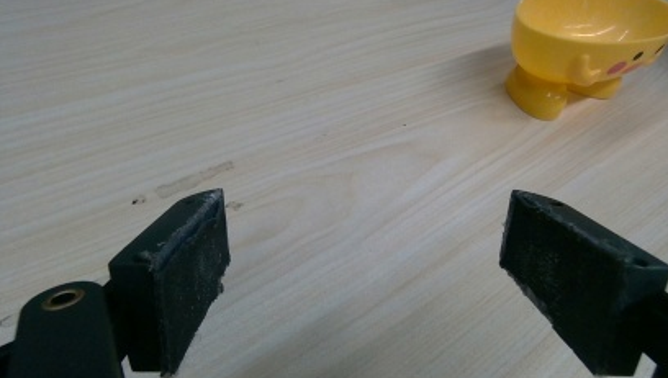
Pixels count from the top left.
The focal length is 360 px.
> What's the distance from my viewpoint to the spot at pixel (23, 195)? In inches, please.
Maybe 6.6 in.
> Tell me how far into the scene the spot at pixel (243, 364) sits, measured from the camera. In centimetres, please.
Depth: 13.2 cm.
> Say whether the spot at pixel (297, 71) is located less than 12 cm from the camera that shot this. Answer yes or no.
No.
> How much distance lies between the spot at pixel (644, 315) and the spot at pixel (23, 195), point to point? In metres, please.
Roughly 0.230 m.
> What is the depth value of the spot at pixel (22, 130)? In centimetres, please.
The depth is 19.4 cm.
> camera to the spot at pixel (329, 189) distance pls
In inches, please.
It's roughly 7.3 in from the lens.
